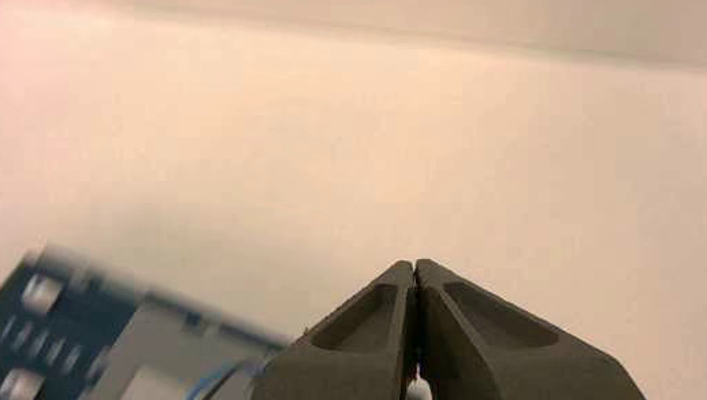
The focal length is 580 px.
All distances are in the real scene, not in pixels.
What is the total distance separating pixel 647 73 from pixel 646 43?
0.103 feet

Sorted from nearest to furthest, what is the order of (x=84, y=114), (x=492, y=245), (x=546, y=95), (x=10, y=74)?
1. (x=492, y=245)
2. (x=546, y=95)
3. (x=84, y=114)
4. (x=10, y=74)

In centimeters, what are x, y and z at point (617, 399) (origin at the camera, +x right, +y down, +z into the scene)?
(3.3, 2.5, 7.2)

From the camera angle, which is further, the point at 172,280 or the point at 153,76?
the point at 153,76

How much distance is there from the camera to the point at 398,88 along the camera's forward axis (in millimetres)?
597

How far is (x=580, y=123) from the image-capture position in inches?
20.85

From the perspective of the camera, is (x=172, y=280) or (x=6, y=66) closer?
(x=172, y=280)

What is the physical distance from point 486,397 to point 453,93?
523mm

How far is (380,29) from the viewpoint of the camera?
2.085 feet

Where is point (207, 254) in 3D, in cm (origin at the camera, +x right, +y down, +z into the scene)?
(-12.8, 4.7, 52.1)

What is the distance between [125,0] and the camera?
743 mm

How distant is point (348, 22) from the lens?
644 millimetres

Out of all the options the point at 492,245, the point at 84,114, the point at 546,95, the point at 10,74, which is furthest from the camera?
the point at 10,74

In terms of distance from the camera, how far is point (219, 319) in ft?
1.264

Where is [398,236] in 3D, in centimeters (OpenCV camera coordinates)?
(3.9, 3.0, 49.6)

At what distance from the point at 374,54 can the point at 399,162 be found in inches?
6.12

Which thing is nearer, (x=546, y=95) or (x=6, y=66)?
(x=546, y=95)

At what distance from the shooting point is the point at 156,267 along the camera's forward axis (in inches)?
20.54

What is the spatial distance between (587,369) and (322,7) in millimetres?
610

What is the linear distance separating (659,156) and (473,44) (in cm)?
22.1

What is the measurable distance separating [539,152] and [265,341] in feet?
0.979

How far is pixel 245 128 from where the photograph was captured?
601 mm

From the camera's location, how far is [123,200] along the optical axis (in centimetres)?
57.3
